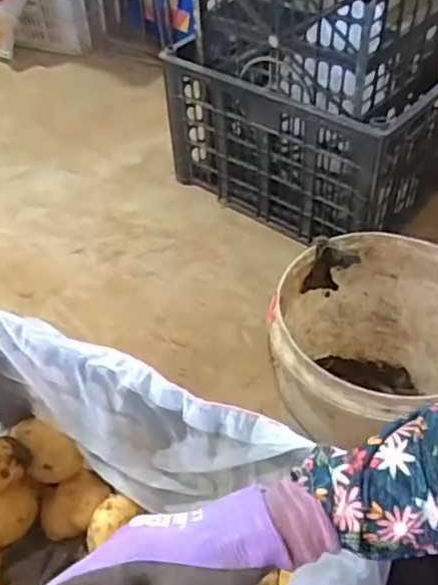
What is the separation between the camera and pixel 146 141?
1438mm

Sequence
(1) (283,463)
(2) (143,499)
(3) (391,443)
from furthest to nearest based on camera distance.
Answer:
(2) (143,499), (1) (283,463), (3) (391,443)

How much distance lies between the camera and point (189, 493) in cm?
65.3

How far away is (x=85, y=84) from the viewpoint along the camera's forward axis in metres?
1.592

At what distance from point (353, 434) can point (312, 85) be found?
22.44 inches

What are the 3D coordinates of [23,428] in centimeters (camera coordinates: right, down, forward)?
(-23.8, 16.6, 74.0)

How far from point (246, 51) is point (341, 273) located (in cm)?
44.9

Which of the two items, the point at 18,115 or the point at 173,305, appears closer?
the point at 173,305

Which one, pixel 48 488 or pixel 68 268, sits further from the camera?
pixel 68 268

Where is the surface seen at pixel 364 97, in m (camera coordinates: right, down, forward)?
(0.230, -0.309, 0.961)

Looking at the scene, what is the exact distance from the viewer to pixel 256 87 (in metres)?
1.030

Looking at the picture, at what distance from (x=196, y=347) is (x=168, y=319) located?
79mm

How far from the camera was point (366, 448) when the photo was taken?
0.364 meters

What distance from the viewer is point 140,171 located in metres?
1.386

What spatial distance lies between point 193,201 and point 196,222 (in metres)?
0.075

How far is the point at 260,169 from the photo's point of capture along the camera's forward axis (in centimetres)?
113.8

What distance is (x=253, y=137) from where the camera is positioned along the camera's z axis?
1.105m

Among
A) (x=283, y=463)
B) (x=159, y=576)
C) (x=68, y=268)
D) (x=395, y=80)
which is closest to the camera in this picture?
(x=159, y=576)

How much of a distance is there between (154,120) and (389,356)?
863 millimetres

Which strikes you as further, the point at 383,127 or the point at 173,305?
the point at 173,305

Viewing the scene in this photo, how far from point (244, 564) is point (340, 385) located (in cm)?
31.6

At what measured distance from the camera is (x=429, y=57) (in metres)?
1.013

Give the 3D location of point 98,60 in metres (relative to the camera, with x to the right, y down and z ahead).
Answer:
(-0.356, -0.685, 1.781)
